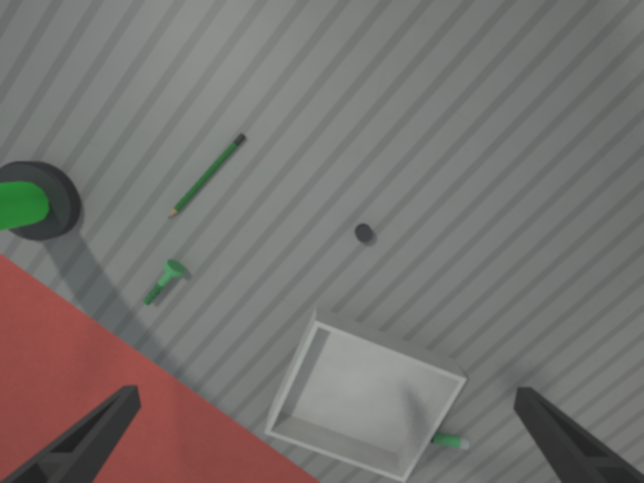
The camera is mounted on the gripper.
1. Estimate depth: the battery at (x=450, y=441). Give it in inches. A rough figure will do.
approximately 18 in
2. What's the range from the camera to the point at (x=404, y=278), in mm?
approximately 413 mm
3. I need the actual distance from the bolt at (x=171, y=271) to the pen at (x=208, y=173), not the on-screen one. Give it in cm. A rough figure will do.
approximately 12 cm
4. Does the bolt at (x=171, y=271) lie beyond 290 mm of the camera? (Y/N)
Y
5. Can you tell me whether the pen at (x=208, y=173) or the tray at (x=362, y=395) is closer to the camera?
the pen
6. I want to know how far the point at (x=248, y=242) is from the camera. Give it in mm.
approximately 404 mm
